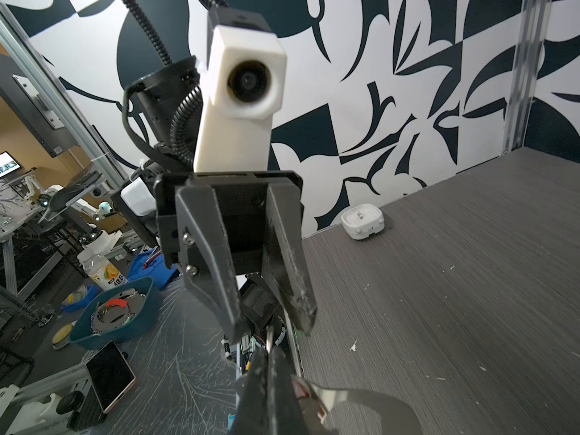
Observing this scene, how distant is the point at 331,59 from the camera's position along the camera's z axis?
56.9cm

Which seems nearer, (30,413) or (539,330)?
(539,330)

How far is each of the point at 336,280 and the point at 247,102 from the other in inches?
19.55

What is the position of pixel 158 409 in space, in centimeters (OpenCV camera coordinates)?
(-26.1, 35.5, 45.4)

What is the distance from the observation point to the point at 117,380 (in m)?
0.505

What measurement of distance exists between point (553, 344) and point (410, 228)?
28.9cm

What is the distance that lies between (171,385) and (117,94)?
0.600 meters

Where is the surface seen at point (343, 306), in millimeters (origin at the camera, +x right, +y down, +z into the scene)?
(106, 172, 513)

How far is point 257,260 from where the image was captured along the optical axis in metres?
0.177

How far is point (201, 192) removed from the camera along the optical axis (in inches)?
5.23

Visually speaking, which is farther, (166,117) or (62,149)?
(62,149)

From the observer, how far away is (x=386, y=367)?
0.408 metres

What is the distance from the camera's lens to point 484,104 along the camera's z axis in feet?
2.291

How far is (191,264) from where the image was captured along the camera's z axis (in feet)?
0.479

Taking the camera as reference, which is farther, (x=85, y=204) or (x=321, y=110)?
(x=85, y=204)

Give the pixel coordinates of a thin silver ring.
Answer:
(269, 340)

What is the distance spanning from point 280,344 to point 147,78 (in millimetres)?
462

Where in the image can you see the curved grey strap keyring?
(360, 395)

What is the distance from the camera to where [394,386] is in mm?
385
